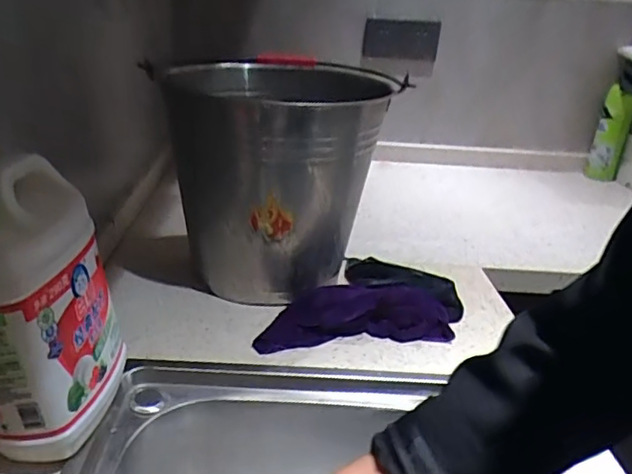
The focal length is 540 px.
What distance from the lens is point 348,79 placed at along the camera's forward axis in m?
0.832

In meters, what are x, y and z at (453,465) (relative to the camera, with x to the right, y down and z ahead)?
(0.087, 0.144, 0.351)

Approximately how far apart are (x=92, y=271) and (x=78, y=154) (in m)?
0.792

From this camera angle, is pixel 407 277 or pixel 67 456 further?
pixel 407 277

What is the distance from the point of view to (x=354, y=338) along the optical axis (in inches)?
26.43

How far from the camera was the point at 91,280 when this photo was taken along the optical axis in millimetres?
468

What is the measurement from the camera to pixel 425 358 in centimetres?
64.8

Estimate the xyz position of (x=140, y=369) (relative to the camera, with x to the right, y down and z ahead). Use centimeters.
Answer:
(-18.8, 14.2, 57.3)

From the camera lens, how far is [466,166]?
1358mm

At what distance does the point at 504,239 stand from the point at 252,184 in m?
0.549

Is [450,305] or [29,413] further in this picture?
[450,305]

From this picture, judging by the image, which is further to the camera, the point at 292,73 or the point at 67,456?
the point at 292,73

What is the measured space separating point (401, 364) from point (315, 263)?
0.161 metres

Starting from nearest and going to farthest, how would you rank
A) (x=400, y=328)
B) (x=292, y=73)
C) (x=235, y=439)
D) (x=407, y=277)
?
(x=235, y=439)
(x=400, y=328)
(x=407, y=277)
(x=292, y=73)

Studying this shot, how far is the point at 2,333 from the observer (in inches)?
15.11

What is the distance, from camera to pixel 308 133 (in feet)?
1.951

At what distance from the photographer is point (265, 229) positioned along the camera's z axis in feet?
2.164

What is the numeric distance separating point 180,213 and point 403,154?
62.3cm

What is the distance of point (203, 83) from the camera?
81.5 centimetres

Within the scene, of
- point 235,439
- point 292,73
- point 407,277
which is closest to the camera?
point 235,439

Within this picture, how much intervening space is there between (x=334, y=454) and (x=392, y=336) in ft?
0.512

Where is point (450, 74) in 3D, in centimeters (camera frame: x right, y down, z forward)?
(32.3, -39.0, 133.1)

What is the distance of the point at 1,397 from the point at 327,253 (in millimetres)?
399
